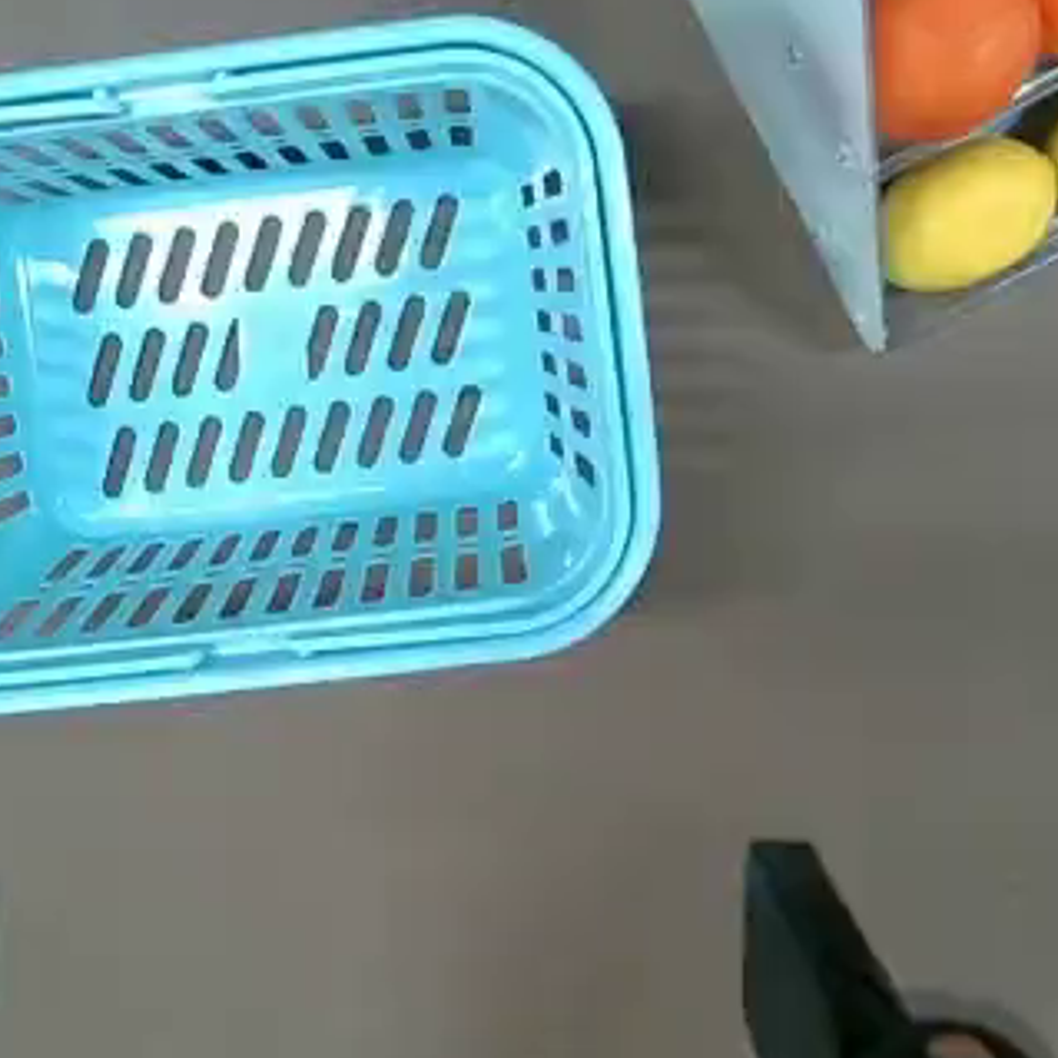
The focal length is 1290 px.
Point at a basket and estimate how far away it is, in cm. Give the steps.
Position in the image: (210, 74)
Opposite edges: (168, 54), (240, 686)
Size in pixels = √((240 - 168)² + (686 - 54)²) = 636 px
True size ≈ 23.0 cm
Depth = focal length × true size / size in pixels = 1290 × 23.0 / 636 = 46.7 cm
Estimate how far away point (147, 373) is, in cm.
64.7
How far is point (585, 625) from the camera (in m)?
0.473
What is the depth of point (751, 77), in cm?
58.8
